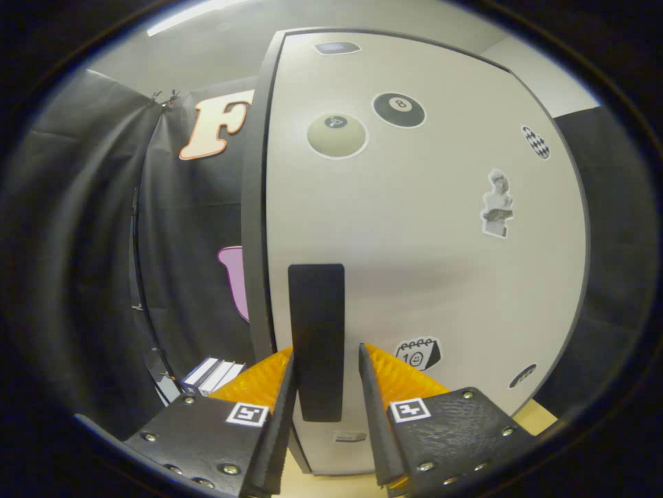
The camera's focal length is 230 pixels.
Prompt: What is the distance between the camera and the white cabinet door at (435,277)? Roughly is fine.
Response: 6 in

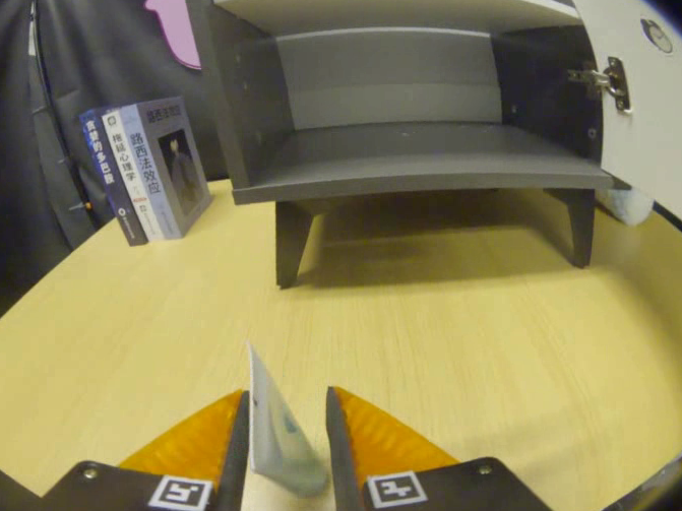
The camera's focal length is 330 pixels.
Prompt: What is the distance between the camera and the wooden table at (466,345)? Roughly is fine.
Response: 9 in

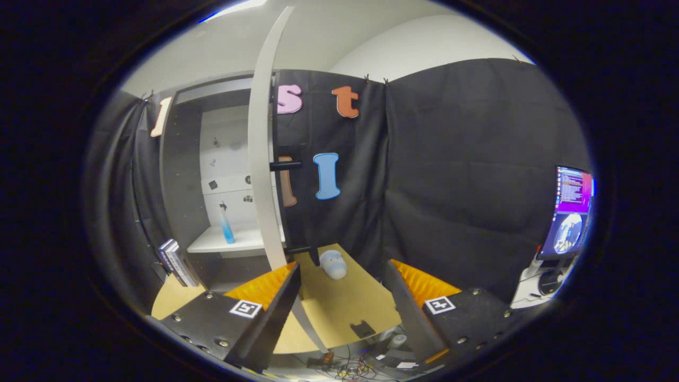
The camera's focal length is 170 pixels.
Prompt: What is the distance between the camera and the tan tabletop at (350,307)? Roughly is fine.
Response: 19 in

